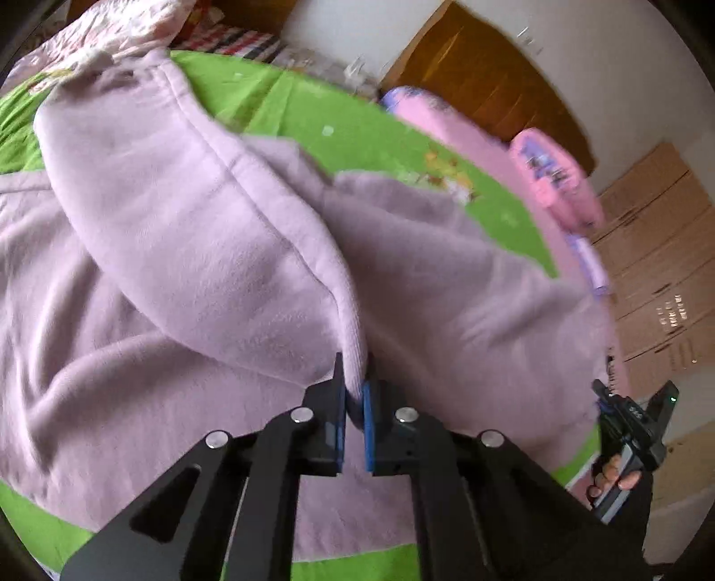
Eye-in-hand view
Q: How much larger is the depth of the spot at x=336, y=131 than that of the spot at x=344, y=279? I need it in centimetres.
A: 14.0 centimeters
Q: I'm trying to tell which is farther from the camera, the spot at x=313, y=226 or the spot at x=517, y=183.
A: the spot at x=517, y=183
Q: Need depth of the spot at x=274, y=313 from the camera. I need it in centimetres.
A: 12.1 centimeters
